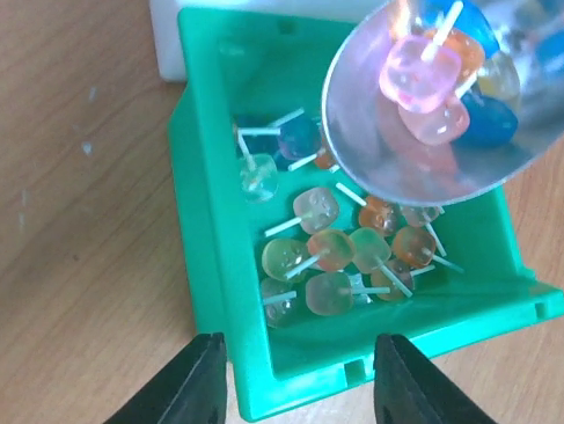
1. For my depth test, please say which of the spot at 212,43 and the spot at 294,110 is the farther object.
the spot at 294,110
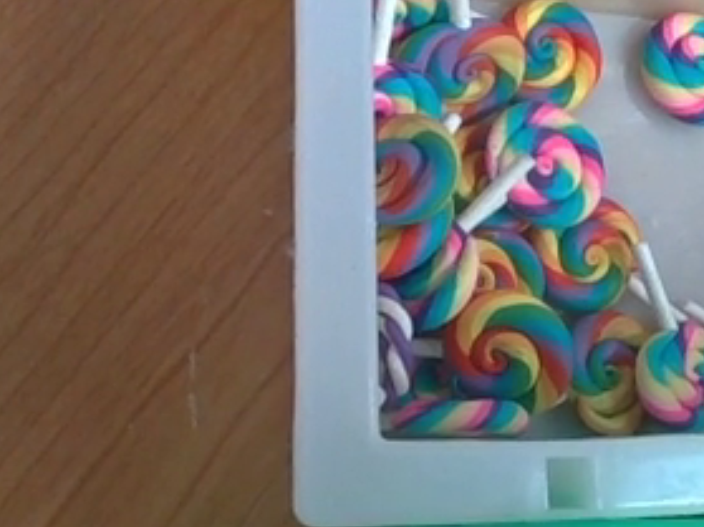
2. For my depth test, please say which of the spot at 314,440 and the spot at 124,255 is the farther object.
the spot at 124,255
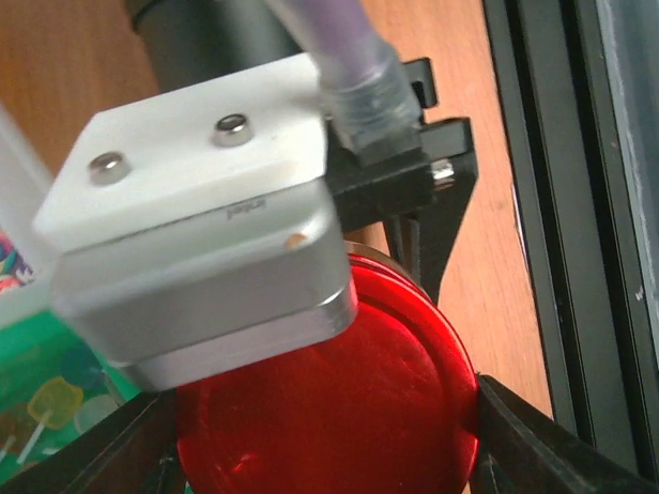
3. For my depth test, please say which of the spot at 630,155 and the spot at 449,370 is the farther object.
the spot at 630,155
